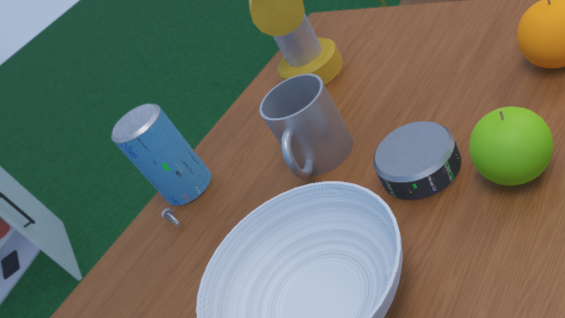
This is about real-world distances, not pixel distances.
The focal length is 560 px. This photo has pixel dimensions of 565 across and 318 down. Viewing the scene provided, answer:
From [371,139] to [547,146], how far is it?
220 millimetres

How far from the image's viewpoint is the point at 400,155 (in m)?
0.545

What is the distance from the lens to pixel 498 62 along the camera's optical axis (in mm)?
632

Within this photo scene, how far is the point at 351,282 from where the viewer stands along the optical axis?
0.502 meters

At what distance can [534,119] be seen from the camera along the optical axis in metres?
0.462

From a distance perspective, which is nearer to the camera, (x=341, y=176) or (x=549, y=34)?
(x=549, y=34)

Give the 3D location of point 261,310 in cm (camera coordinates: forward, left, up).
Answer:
(52.3, 2.0, -14.2)

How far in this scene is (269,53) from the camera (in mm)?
2667

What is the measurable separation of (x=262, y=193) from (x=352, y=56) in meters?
0.258

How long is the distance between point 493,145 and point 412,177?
0.085m

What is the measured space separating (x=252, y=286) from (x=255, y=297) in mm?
11

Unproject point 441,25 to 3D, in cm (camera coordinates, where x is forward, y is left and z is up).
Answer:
(74.2, -21.6, 18.2)

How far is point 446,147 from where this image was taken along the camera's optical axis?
52.2cm

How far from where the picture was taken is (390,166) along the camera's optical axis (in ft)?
1.774

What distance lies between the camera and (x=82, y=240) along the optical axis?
2243mm
